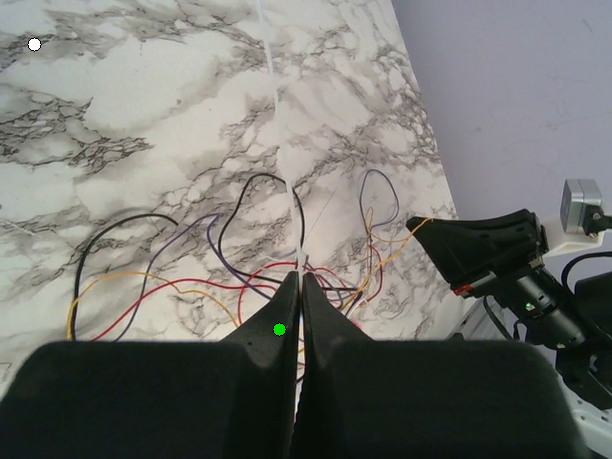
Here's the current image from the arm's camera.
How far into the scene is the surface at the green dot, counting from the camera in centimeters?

8.7

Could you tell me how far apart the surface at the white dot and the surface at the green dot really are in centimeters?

32.1

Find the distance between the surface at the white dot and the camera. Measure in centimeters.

27.9

